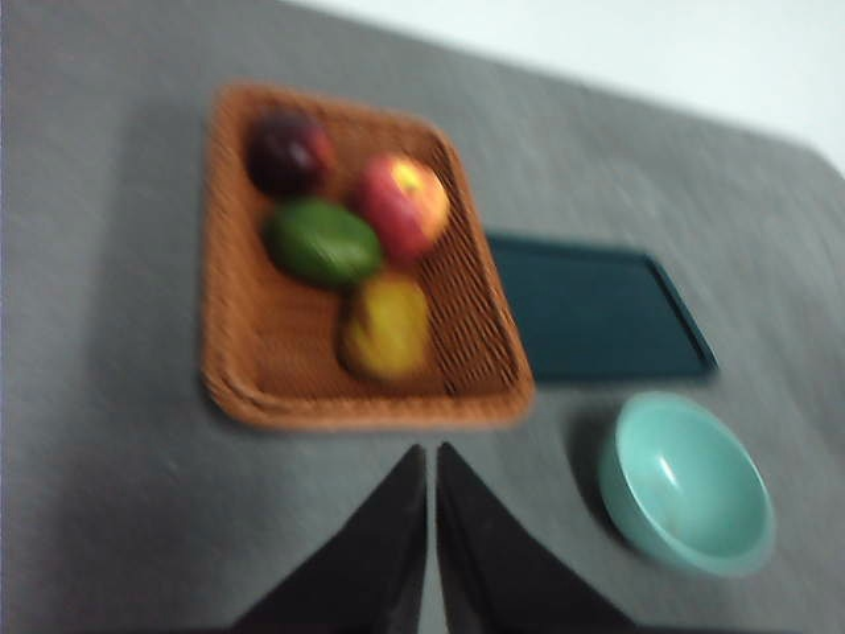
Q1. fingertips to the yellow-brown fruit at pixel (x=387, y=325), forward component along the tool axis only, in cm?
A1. roughly 23.7 cm

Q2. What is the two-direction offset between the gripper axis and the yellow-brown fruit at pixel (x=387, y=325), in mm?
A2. 29 mm to the left, then 62 mm down

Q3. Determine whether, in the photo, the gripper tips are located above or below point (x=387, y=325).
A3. below

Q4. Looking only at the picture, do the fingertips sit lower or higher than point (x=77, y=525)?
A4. higher

